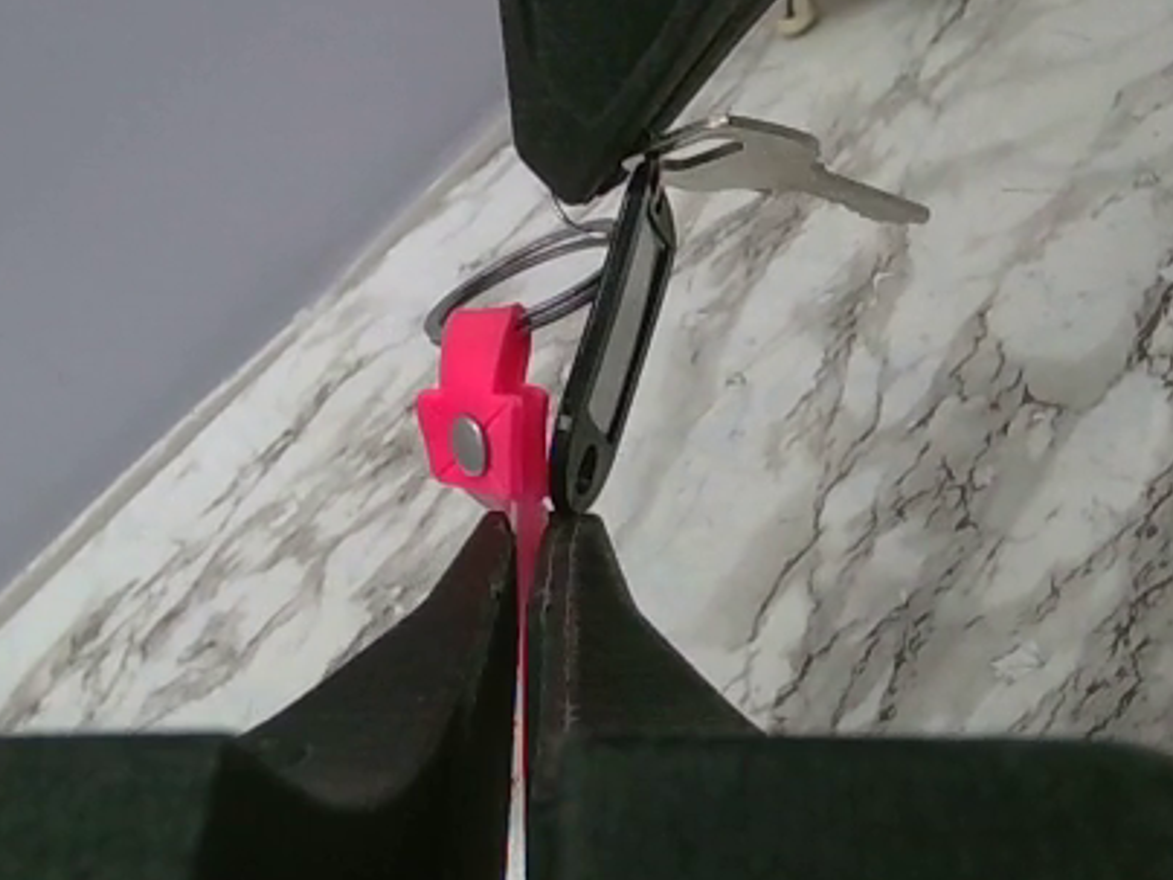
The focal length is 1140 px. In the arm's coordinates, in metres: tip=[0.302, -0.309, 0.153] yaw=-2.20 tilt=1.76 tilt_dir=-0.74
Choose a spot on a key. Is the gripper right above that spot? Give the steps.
Key: pixel (759, 143)
Going straight down, the gripper lands at: (536, 540)
Offset right in the image ≈ 0.045 m
Offset up in the image ≈ 0.050 m
Image right, in the arm's axes = (cos(yaw), sin(yaw)) = (cos(-2.20), sin(-2.20)) = (-0.589, -0.808)
Image up, in the arm's axes = (-sin(yaw), cos(yaw)) = (0.808, -0.589)
Move = offset right · image right + offset up · image up = 0.045 · (-0.589, -0.808) + 0.050 · (0.808, -0.589) = (0.014, -0.066) m
New position = tip + move = (0.302, -0.309) + (0.014, -0.066) = (0.316, -0.375) m
Distance to move = √(0.014² + (-0.066)²) = 0.067 m
Lined up (within 0.02 m)? 0.067 ≥ 0.02, so no
